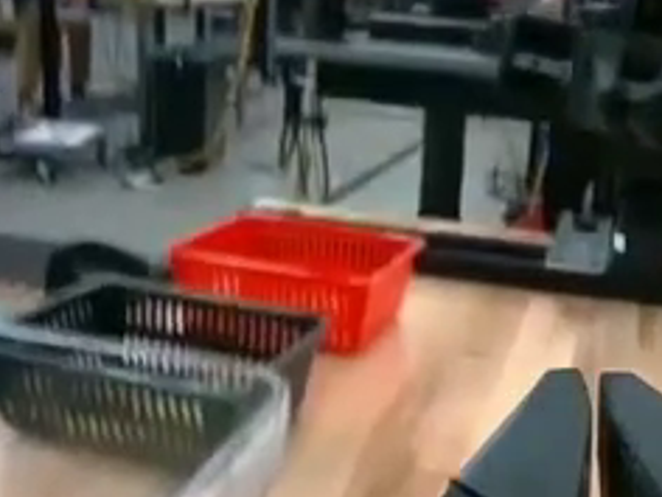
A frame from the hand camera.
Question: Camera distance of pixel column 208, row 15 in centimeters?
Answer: 526.4 centimetres

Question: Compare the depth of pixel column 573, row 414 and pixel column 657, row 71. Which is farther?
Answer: pixel column 657, row 71

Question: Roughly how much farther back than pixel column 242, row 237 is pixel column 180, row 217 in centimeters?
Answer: 317.8 centimetres

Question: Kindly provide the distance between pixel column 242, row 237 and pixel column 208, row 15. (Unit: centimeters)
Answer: 475.0 centimetres

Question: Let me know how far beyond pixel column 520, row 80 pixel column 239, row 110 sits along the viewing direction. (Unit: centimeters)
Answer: 467.3 centimetres

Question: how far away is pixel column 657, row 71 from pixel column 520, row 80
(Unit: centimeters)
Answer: 9.1 centimetres

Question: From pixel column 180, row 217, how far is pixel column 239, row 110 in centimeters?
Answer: 150.0 centimetres

